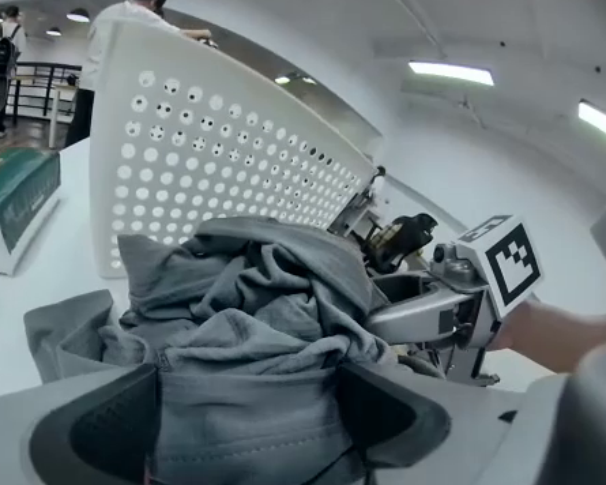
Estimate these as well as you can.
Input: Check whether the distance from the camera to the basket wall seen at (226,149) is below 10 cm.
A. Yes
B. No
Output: B. No
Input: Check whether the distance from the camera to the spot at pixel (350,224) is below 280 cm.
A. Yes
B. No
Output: B. No
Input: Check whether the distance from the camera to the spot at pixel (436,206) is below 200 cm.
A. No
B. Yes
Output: A. No
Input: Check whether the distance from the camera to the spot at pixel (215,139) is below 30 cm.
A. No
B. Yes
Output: B. Yes
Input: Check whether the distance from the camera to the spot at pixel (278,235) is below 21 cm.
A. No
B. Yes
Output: B. Yes
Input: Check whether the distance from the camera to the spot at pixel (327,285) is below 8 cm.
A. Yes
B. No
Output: B. No
